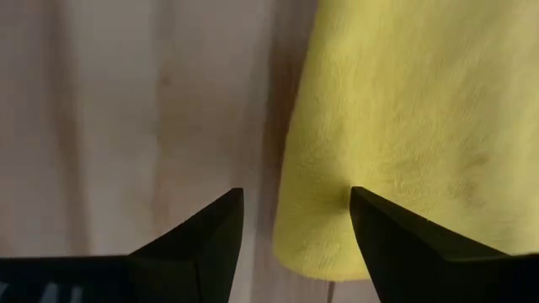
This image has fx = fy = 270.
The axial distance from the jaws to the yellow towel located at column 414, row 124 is 1.9cm.
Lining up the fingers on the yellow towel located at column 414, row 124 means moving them 5.1cm right and 2.6cm up.
